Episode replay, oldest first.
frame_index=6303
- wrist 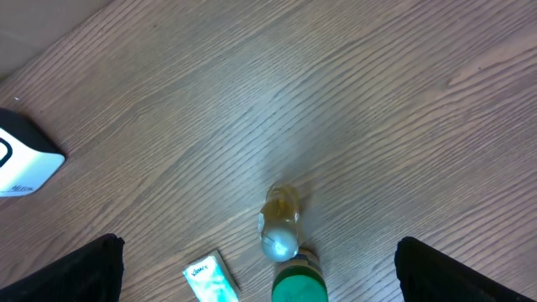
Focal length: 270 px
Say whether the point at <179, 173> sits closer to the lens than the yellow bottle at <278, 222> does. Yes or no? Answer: no
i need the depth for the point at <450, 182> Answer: 37.2 cm
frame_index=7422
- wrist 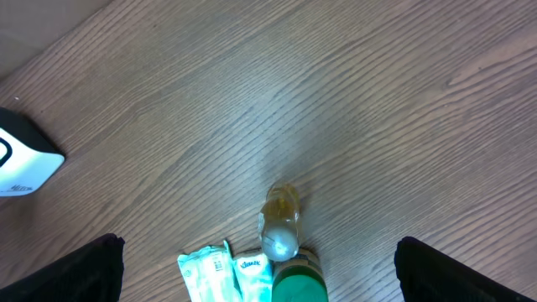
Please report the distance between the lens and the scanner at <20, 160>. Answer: 36.4 cm
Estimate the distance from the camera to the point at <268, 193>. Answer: 39.3 cm
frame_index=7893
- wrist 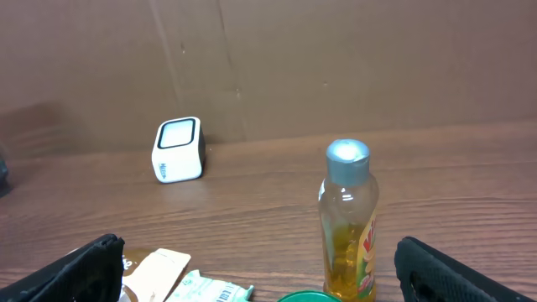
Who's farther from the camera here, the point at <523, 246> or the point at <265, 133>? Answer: the point at <265, 133>
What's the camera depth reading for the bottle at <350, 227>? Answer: 20.6 cm
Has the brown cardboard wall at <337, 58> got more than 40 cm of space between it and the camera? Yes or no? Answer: yes
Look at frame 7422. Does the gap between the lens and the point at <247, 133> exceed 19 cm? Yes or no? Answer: yes
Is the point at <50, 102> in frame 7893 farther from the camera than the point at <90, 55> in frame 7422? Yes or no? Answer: yes
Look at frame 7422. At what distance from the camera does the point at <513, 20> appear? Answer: 36.1 cm
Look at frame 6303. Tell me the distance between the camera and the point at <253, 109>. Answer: 39.3 cm
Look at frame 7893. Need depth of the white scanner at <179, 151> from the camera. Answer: 50.9 cm
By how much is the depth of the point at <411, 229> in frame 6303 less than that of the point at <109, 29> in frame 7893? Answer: 21.5 cm
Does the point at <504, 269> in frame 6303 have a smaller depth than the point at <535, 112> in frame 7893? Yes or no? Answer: yes
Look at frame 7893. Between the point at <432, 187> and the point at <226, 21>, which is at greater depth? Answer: the point at <226, 21>
